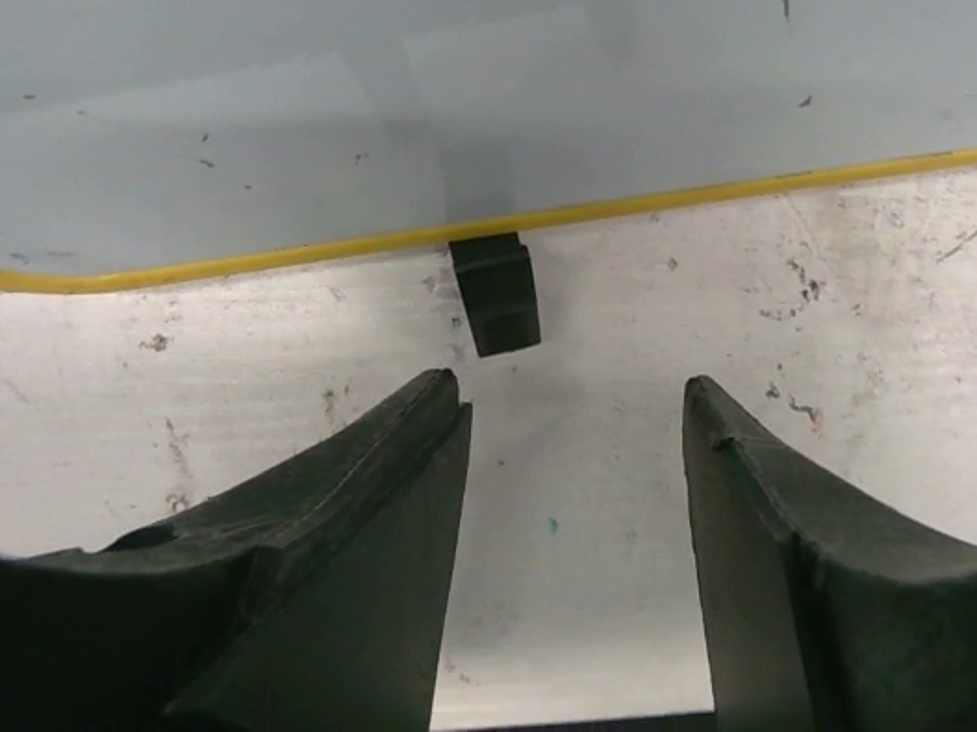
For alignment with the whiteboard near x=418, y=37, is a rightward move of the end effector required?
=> No.
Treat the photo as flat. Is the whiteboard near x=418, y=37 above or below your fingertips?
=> Above.
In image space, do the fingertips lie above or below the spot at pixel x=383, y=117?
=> Below.
